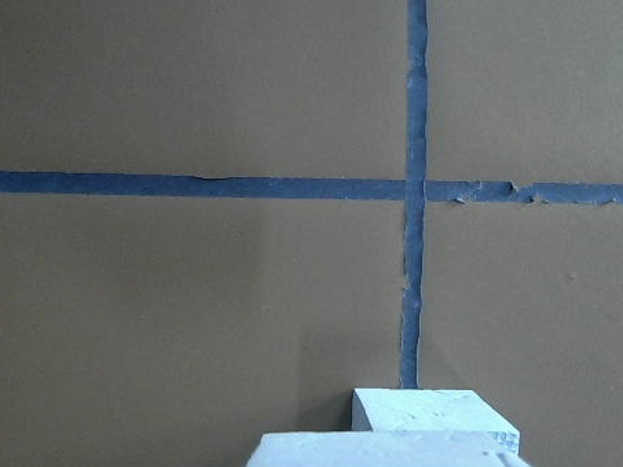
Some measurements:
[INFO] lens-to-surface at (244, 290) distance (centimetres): 30.2
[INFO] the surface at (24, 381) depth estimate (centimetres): 29.7
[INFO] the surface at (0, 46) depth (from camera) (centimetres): 29.3
